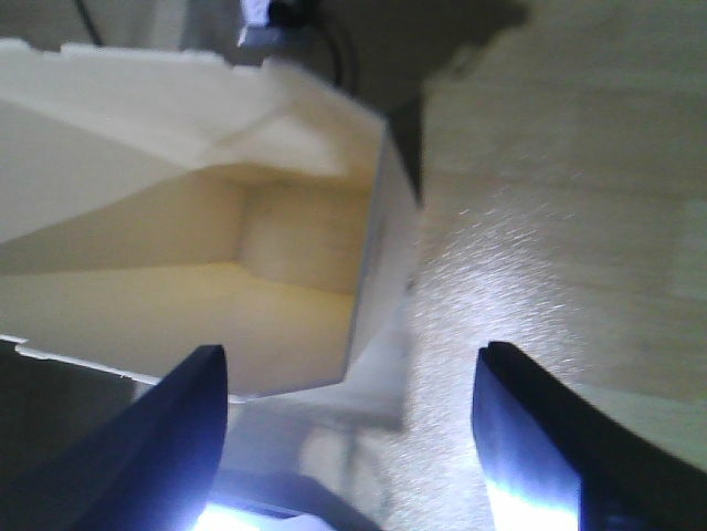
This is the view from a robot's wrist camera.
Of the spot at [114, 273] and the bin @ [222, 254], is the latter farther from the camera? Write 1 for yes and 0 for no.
1
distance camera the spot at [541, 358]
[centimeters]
71.4
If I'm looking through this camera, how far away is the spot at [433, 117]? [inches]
29.7
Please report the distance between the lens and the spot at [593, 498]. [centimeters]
7.2
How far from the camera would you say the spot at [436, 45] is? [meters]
0.756
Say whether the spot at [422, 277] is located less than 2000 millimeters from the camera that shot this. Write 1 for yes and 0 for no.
1
